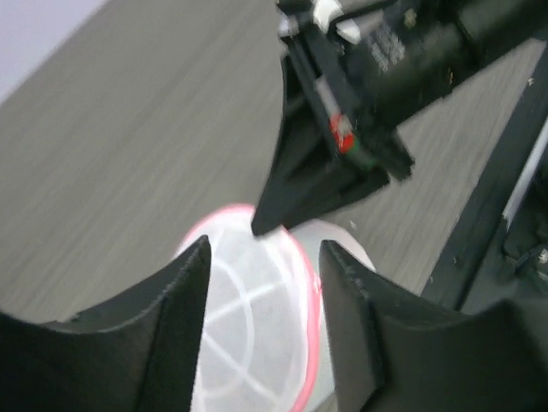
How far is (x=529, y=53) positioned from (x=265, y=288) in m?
0.49

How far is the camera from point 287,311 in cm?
22.9

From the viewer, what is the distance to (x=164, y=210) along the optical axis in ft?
1.57

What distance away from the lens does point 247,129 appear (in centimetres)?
50.8

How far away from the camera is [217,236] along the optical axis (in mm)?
268

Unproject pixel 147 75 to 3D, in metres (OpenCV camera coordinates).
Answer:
(-0.198, -0.204, 0.582)

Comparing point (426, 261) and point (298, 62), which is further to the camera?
point (426, 261)

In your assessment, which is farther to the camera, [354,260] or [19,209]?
[19,209]

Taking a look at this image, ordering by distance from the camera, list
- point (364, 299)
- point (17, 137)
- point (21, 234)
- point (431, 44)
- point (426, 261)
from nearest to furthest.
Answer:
point (364, 299) < point (431, 44) < point (426, 261) < point (21, 234) < point (17, 137)

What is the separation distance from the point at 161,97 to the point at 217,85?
86mm

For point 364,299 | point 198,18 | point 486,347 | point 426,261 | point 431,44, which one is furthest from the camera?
point 198,18

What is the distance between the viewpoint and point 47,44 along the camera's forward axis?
63.7cm

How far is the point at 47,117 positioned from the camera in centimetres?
57.9

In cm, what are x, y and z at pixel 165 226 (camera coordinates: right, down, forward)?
(-13.5, 2.6, 46.8)

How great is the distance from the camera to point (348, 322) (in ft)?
0.31

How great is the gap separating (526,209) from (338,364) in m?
0.39

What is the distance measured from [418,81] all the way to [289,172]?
89mm

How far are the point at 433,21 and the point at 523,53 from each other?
413 mm

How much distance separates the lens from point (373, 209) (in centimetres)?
43.3

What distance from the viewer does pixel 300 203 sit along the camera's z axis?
0.22 m

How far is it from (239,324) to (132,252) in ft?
0.87

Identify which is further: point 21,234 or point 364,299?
point 21,234

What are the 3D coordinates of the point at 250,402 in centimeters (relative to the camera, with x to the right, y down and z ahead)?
(-1.5, 12.2, 23.1)
